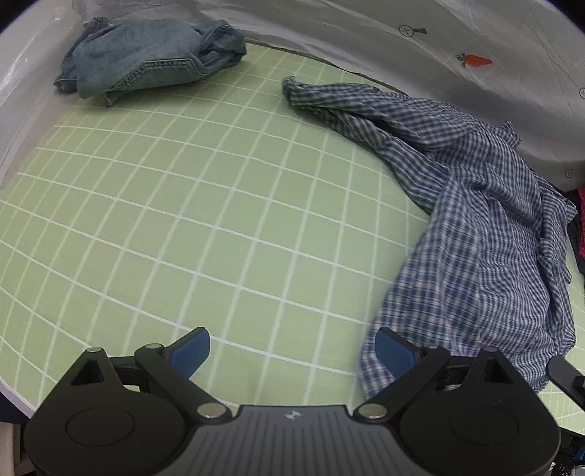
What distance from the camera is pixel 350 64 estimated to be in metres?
0.427

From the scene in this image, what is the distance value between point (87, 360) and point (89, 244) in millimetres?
197

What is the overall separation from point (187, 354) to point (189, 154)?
24.5 cm

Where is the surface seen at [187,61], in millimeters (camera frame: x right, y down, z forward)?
(-130, -252, 257)

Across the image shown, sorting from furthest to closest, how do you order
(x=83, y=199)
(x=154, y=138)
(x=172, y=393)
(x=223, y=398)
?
(x=154, y=138)
(x=83, y=199)
(x=223, y=398)
(x=172, y=393)

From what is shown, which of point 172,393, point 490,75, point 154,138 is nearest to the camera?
point 172,393

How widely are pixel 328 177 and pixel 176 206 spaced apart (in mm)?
167

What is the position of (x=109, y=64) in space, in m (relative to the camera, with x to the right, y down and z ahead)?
(-0.248, -0.271, 0.238)

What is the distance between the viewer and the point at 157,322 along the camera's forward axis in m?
0.205

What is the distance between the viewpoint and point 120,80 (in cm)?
25.0

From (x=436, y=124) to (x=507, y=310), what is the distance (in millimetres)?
265

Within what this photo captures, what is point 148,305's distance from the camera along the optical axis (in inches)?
8.24

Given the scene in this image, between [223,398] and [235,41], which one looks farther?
[235,41]

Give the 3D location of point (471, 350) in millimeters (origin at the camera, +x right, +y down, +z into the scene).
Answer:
(180, 87, 224)

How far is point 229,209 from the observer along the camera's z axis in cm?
26.0

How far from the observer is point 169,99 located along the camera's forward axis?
1.019 feet

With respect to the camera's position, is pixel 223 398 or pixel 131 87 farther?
pixel 131 87

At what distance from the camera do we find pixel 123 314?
0.201 meters

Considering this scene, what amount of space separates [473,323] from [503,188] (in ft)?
0.895

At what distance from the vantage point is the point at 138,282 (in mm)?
215

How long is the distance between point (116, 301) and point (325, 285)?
0.189 meters

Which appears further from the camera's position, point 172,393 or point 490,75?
point 490,75

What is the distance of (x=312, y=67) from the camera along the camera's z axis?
0.408m
